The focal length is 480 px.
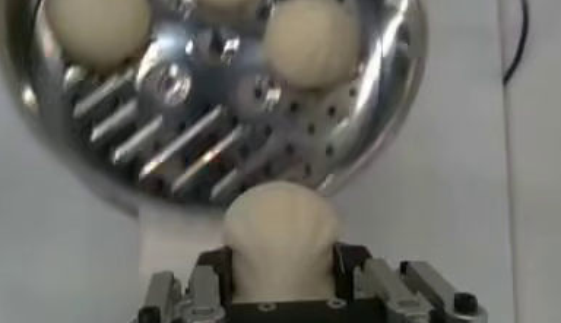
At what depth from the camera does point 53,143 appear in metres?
0.285

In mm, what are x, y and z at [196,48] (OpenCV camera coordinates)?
(-68, -91, 385)

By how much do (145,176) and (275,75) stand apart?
12.9 cm

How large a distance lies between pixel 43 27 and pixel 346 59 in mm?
235

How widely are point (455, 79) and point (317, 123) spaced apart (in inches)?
11.11

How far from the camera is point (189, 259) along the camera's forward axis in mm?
309

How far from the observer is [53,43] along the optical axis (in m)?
0.358

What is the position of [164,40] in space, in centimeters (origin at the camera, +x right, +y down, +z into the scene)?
(-9.4, -9.8, 38.2)

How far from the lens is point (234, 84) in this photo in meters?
0.385

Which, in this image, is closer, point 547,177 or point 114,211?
point 114,211

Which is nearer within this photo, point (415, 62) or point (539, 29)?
point (415, 62)

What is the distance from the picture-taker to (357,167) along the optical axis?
0.318m

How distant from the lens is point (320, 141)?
39.0 centimetres

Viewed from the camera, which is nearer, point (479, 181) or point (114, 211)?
point (114, 211)

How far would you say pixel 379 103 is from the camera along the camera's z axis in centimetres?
36.9

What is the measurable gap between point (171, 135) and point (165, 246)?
9.7 centimetres

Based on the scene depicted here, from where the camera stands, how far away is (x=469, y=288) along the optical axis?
0.553 meters

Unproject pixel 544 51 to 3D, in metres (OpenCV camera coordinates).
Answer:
(0.340, -0.142, 0.629)

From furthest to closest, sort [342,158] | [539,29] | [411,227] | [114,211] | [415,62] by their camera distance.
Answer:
[539,29] → [411,227] → [114,211] → [342,158] → [415,62]

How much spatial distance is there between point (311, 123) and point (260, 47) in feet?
0.248

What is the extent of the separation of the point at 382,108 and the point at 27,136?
0.363 m

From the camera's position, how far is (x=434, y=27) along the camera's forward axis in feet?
1.979

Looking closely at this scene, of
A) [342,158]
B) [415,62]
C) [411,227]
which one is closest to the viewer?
[415,62]
